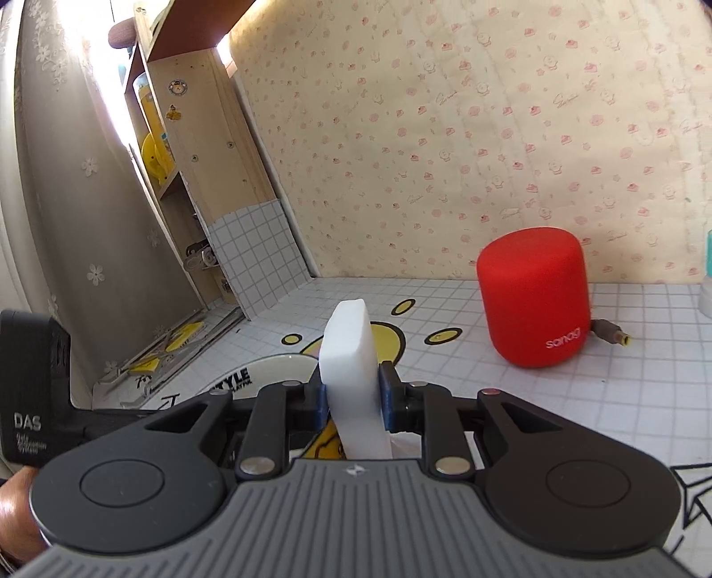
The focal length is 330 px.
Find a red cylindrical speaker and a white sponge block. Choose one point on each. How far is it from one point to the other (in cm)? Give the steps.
Red cylindrical speaker: at (533, 303), depth ~ 18.0 cm
White sponge block: at (349, 369), depth ~ 10.8 cm
Offset across the image ~ 10.9 cm
Depth offset = 18.0 - 10.8 = 7.2 cm
Straight-line distance = sqrt(offset across the image**2 + depth offset**2) = sqrt(10.9**2 + 7.2**2) = 13.1 cm
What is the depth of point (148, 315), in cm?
56.2
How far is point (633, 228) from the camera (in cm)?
21.0
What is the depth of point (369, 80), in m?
0.30
